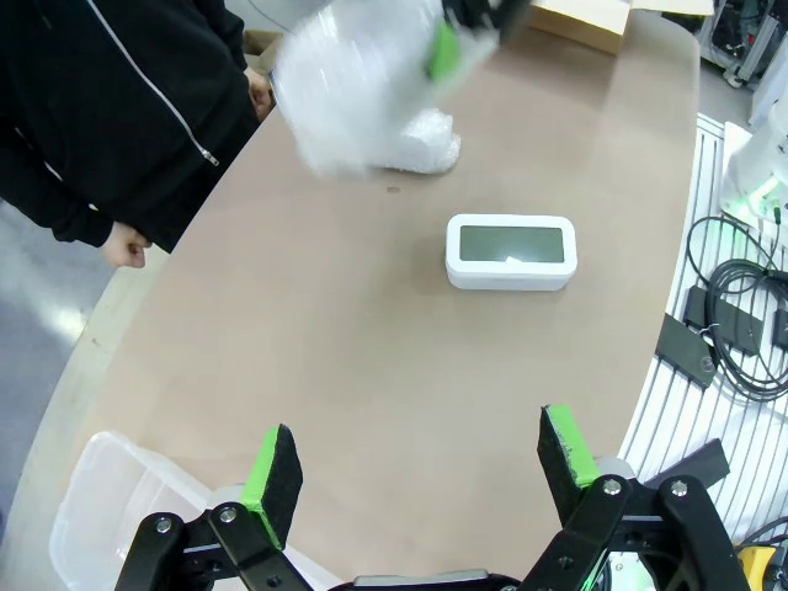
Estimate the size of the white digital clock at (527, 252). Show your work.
Physical span ~ 13.6 cm
Opposite edges: (446, 252), (575, 252)
Apparent span = 575 - 446 = 129 px
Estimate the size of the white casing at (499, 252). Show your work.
Physical span ~ 13.6 cm
Opposite edges: (446, 252), (575, 252)
Apparent span = 575 - 446 = 129 px
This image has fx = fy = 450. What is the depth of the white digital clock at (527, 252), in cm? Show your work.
Distance from the camera = focal length * physical span / apparent span = 450 * 13.6 / 129 = 47.4 cm
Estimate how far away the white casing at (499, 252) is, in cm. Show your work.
Distance from the camera = focal length * physical span / apparent span = 450 * 13.6 / 129 = 47.4 cm
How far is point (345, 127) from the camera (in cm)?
18.8
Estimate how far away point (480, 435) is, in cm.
43.2
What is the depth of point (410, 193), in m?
0.533
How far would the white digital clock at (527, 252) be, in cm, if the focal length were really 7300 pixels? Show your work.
Distance from the camera = focal length * physical span / apparent span = 7300 * 13.6 / 129 = 769.6 cm
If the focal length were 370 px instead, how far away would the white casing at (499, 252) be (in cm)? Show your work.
Distance from the camera = focal length * physical span / apparent span = 370 * 13.6 / 129 = 39.0 cm
